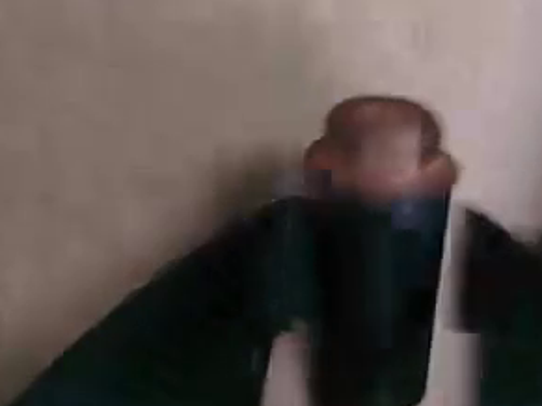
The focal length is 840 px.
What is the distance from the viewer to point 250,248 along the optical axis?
12.0cm

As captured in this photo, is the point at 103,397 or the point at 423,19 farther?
the point at 423,19

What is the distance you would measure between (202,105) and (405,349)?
0.054 metres

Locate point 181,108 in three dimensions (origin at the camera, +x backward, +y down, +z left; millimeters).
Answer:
(-147, -16, 15)

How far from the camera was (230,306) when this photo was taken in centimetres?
11.0

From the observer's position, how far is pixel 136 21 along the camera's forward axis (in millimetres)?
147

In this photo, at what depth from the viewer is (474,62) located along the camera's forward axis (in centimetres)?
14.2

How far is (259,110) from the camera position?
5.73 inches

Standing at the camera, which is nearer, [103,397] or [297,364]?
[103,397]

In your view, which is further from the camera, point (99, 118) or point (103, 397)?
point (99, 118)

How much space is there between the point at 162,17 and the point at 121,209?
0.034 m

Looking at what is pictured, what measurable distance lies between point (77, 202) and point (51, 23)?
3.1 cm

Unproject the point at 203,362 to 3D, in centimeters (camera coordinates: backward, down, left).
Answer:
(-9.9, 1.8, 0.7)

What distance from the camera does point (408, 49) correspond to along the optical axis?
0.143m

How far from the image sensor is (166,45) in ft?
0.481

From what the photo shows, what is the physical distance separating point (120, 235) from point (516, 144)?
7.0 centimetres

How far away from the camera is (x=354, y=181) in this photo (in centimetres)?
11.4

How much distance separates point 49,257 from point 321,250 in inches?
2.01

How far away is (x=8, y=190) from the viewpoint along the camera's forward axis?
0.490ft

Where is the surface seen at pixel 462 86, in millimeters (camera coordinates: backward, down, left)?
(-142, -20, -33)
